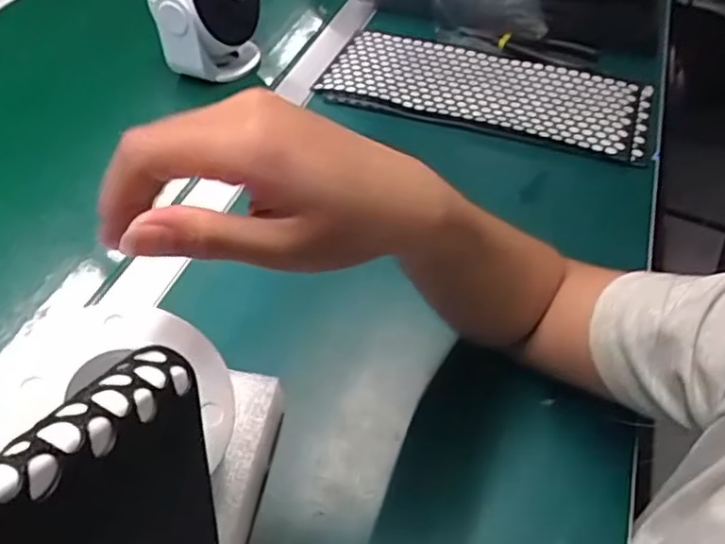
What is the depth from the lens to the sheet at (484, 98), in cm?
67.3
